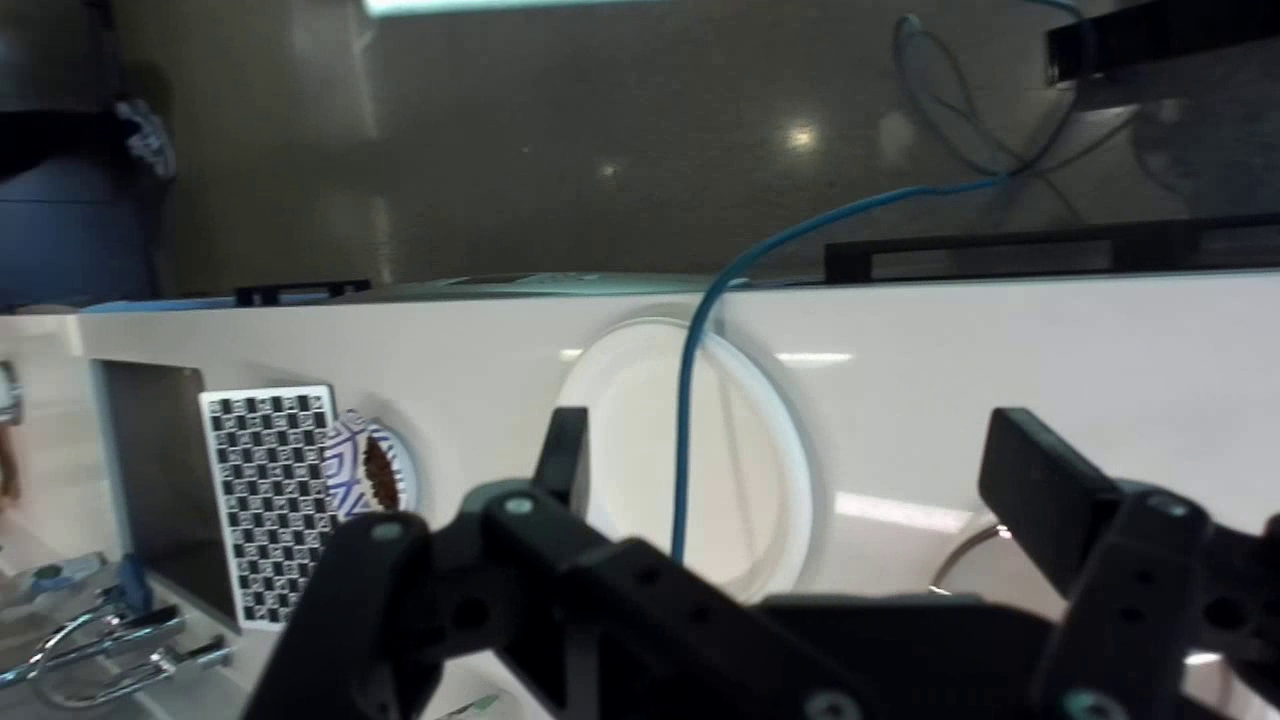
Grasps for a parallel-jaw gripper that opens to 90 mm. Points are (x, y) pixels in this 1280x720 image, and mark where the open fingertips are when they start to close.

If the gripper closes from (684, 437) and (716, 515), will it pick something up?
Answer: No

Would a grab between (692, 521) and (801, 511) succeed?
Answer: Yes

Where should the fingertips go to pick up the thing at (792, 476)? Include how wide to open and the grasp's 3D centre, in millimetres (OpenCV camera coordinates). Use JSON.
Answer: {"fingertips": [[667, 444], [738, 456]], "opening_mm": 56, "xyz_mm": [36, 56, 474]}

